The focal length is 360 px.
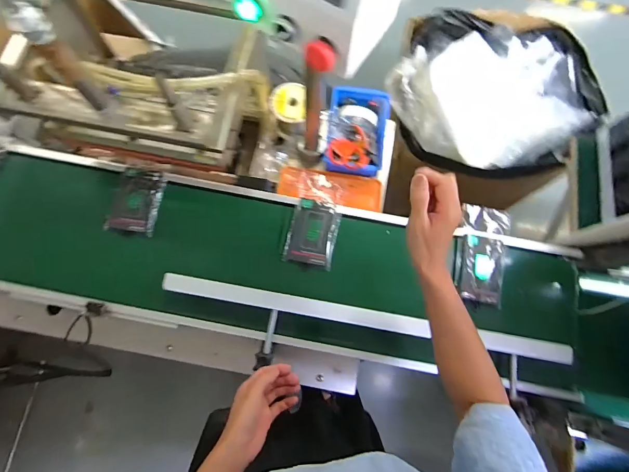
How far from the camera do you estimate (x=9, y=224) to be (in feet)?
2.731

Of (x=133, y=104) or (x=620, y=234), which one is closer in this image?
(x=133, y=104)

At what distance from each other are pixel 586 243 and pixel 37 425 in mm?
1735

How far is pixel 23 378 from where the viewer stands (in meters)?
1.227

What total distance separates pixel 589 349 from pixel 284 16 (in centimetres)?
93.0

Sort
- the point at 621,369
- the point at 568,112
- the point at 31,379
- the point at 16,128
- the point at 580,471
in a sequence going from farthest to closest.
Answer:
the point at 31,379 > the point at 568,112 > the point at 16,128 > the point at 621,369 > the point at 580,471

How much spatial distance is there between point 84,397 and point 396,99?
58.29 inches

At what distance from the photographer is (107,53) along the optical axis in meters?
0.829

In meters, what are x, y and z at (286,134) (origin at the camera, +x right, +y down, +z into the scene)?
(-0.068, -0.244, 0.868)

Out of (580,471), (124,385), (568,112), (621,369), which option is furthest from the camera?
(124,385)

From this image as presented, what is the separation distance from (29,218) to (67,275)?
158mm

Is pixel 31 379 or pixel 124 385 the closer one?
pixel 31 379

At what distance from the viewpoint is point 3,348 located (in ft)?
3.757

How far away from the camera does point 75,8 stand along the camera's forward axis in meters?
0.697

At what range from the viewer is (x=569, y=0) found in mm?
1822

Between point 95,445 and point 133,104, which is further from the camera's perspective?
point 95,445

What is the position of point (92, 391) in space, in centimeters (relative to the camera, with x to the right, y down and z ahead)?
(-81.8, 57.3, 133.2)

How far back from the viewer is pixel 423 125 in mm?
1027

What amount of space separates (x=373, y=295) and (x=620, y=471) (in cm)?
52.5

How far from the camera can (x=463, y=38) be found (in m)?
1.045

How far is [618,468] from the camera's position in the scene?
25.20 inches

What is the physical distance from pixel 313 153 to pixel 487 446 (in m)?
0.641

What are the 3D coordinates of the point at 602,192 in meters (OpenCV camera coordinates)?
(0.668, -0.101, 0.838)
